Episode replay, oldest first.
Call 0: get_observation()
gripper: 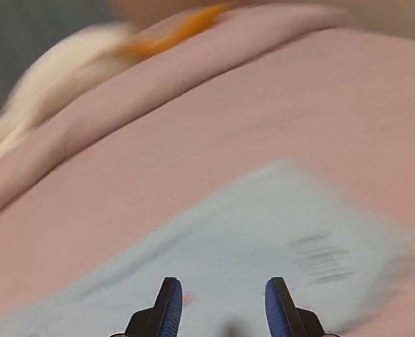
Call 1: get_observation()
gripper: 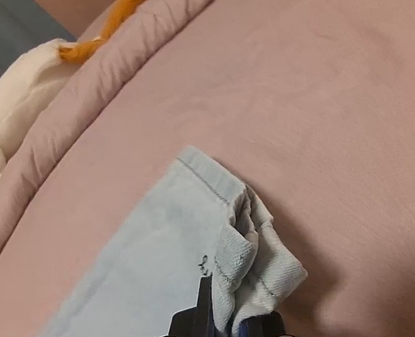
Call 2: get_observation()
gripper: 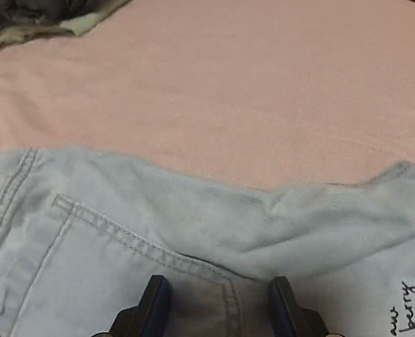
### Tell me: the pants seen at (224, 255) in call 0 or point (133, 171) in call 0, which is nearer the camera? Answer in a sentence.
Comparing how far the pants seen at (224, 255) in call 0 and point (133, 171) in call 0 are from the camera, the nearer is the pants seen at (224, 255) in call 0.

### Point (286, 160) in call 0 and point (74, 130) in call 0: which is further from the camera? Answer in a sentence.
Of point (286, 160) in call 0 and point (74, 130) in call 0, the one sitting further away is point (74, 130) in call 0.

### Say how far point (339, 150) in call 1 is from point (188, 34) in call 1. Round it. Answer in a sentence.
Measured in 3D, the distance from point (339, 150) in call 1 to point (188, 34) in call 1 is 41 cm.

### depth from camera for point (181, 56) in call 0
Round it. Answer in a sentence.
Point (181, 56) in call 0 has a depth from the camera of 62 cm.

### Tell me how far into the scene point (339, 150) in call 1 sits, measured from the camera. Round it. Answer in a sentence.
The z-distance from the camera to point (339, 150) in call 1 is 16 cm.

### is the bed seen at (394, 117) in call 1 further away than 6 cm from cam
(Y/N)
Y

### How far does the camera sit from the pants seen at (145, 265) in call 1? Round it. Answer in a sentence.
The pants seen at (145, 265) in call 1 appears at a camera distance of 19 cm.

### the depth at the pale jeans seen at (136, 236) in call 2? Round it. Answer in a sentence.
The camera is separated from the pale jeans seen at (136, 236) in call 2 by 12 cm.

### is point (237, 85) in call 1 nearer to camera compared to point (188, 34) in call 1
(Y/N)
Y

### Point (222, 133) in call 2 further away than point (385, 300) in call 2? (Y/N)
Y

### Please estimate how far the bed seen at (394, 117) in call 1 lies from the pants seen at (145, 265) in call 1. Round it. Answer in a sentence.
distance from the bed seen at (394, 117) in call 1 to the pants seen at (145, 265) in call 1 is roughly 18 cm

